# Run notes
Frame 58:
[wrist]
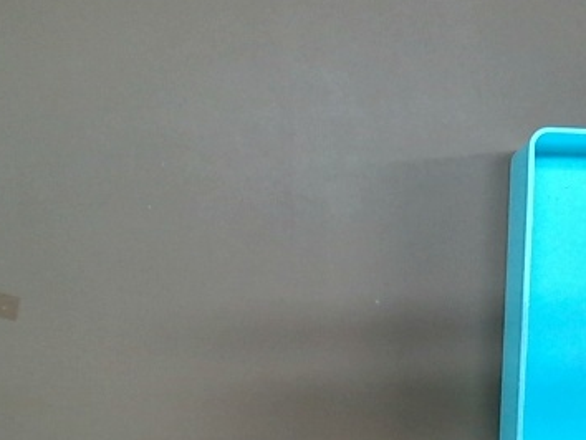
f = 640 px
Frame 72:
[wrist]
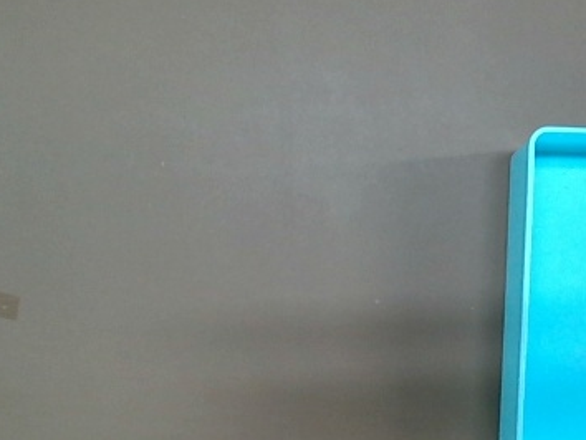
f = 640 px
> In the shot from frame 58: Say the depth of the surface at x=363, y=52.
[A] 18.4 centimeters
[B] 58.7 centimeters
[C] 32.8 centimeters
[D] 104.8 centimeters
[B] 58.7 centimeters
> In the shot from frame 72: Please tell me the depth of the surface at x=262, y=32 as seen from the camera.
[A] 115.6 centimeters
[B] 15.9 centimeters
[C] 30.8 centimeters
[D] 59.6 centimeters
[D] 59.6 centimeters
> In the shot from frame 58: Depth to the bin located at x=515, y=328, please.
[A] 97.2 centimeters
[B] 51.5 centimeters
[B] 51.5 centimeters
